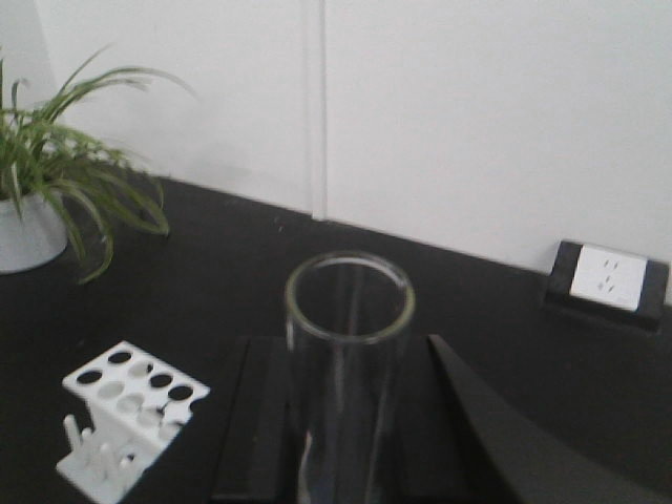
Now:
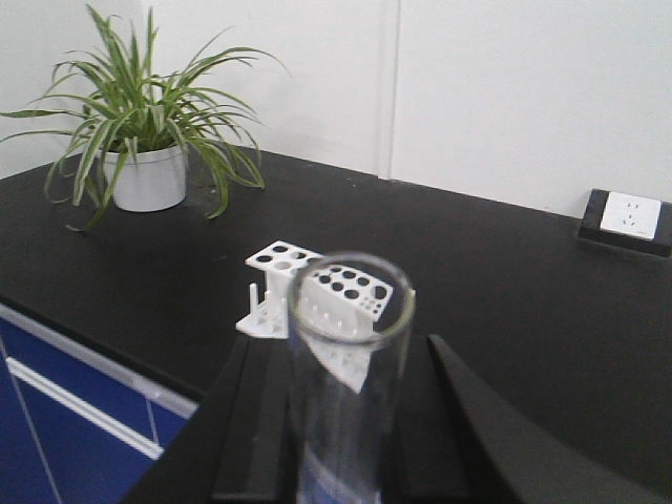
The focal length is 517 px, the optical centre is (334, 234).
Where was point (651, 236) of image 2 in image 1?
[634, 306]
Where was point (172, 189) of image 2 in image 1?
[41, 244]
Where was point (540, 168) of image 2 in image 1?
[498, 212]
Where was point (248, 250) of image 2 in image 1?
[117, 332]
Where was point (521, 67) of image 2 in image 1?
[470, 90]
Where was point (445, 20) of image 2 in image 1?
[377, 31]
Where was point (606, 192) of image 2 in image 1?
[578, 245]
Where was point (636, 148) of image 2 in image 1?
[614, 192]
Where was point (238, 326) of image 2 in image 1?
[60, 468]
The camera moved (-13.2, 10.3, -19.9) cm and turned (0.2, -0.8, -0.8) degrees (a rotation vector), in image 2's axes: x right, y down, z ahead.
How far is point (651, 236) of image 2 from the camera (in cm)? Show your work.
Match in image 1: (634, 306)
Lens distortion: small
With the camera's turn undone = (634, 306) rotated by (-0.2, 0.8, 0.8) degrees = (643, 313)
Shift in y = 313 - 236 = 77 px
Pixels from centre = 313 - 234 = 79 px
Depth = (focal length · move down - pixels from centre · move ahead) / shift = (517 · 10.3 - 79 · (-19.9)) / 77 = (5325.1 - (-1572.1)) / 77 = 6897.2 / 77 = 89.6 cm
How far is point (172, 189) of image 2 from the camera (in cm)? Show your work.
Match in image 1: (41, 244)
Lens distortion: small
With the camera's turn undone = (41, 244) rotated by (-0.2, 0.8, 0.8) degrees = (50, 242)
Shift in x = 50 - 172 = -122 px
Pixels from centre = 50 - 334 = -284 px
Depth = (focal length · move right - pixels from centre · move ahead) / shift = (517 · (-13.2) - (-284) · (-19.9)) / (-122) = (-6824.4 - 5651.6) / (-122) = -12476 / (-122) = 102.3 cm
